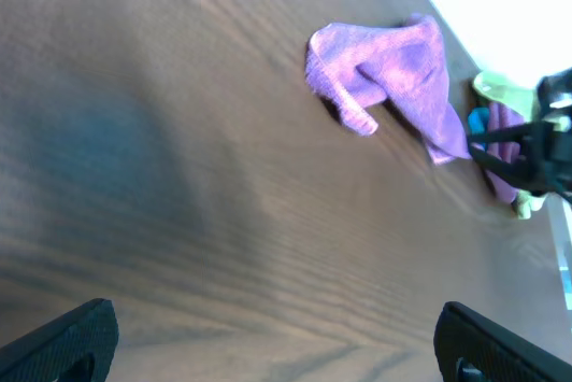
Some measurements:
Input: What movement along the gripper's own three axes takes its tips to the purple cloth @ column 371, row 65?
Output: 8.7 cm right, 4.0 cm up, 25.6 cm forward.
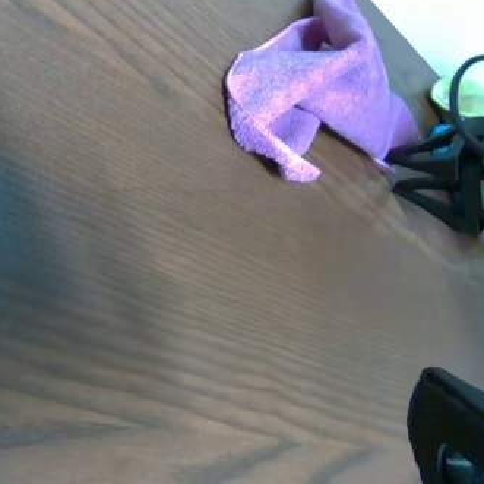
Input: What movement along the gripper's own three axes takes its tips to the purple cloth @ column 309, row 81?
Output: 8.4 cm right, 1.5 cm up, 26.8 cm forward.
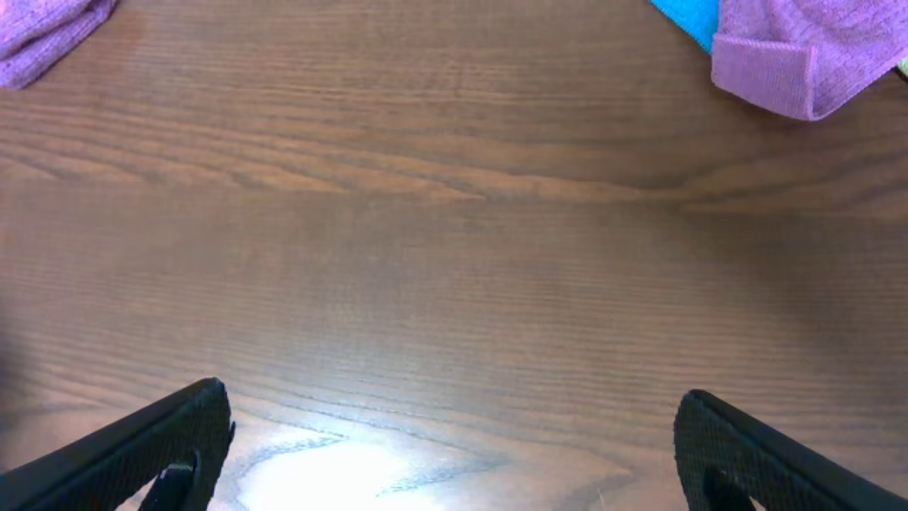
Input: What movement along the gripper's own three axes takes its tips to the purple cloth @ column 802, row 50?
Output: 22.9 cm right, 6.8 cm up, 25.6 cm forward.
